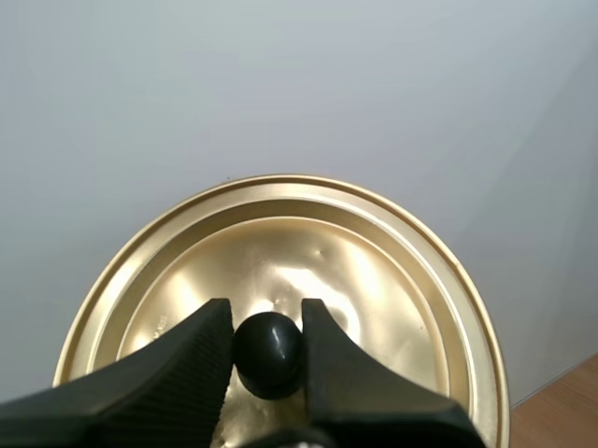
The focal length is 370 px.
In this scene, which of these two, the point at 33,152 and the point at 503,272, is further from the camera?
the point at 503,272

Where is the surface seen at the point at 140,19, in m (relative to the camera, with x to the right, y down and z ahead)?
(-0.143, -0.177, 0.311)

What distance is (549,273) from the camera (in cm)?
59.4

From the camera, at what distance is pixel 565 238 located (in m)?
0.593

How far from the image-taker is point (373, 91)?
0.412 metres

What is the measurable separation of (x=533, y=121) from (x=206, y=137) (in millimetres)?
457

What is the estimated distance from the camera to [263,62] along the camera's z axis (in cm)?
35.9

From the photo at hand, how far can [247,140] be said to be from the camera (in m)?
0.370

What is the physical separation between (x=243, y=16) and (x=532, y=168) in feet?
1.473

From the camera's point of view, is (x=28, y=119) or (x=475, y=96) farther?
(x=475, y=96)

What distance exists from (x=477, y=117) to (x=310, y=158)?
245 millimetres

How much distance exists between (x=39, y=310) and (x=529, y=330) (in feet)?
2.251

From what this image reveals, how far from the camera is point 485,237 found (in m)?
0.512

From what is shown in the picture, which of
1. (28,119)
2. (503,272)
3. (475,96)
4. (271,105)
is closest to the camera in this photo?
(28,119)

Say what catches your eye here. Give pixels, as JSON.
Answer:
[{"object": "lid", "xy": [374, 281]}]

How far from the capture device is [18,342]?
1.079ft

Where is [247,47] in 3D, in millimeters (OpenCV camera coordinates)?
(-57, -171, 350)

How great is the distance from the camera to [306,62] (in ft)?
1.230
